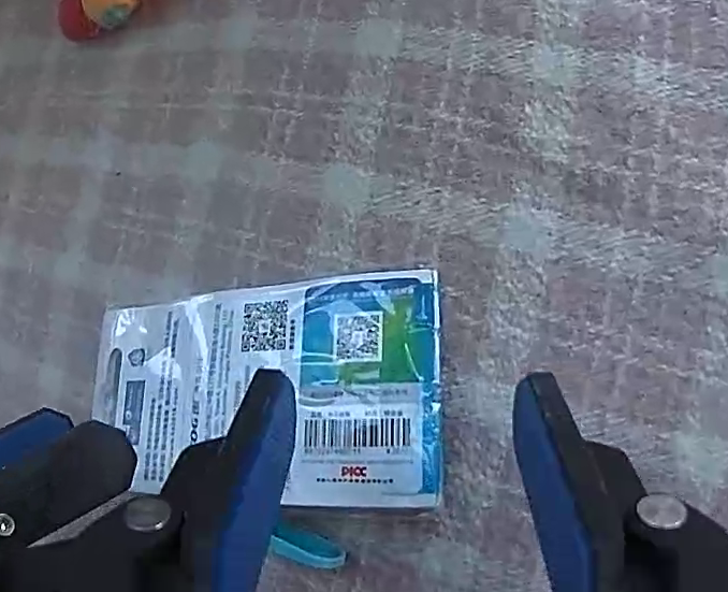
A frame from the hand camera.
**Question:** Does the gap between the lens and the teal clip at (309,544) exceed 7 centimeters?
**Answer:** Yes

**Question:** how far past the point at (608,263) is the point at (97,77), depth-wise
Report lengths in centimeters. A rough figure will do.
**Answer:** 8 centimeters

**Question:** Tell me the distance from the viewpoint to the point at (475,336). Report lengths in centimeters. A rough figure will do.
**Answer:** 15 centimeters

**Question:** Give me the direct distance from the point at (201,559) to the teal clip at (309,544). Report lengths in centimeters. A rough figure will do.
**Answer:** 8 centimeters

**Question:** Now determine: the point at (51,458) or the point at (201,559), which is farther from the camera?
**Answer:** The point at (51,458)

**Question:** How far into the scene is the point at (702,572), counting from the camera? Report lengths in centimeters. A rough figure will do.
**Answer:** 7 centimeters

